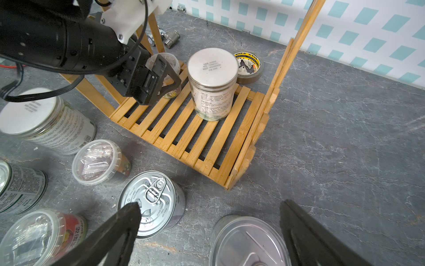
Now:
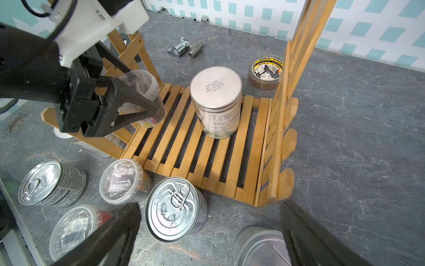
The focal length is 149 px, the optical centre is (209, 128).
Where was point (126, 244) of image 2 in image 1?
on the gripper
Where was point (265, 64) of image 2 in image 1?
[241, 59]
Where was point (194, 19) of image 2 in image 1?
[170, 7]
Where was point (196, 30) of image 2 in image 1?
[172, 20]
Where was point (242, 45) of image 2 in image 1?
[219, 38]
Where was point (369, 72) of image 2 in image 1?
[330, 70]
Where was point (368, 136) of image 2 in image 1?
[328, 128]
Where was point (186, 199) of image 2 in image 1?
[162, 193]
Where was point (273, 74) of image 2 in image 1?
[248, 69]
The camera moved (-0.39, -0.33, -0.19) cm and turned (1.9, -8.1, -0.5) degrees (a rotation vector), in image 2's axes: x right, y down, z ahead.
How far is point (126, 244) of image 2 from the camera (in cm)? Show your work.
Same point in image 1: it moves with the camera, so can't triangulate
Depth by eye ≈ 8.4 cm
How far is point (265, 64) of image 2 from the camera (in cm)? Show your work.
Same point in image 1: (241, 59)
Lens distortion: small, but non-square pixels can throw off triangulation
Depth by eye ≈ 40.3 cm
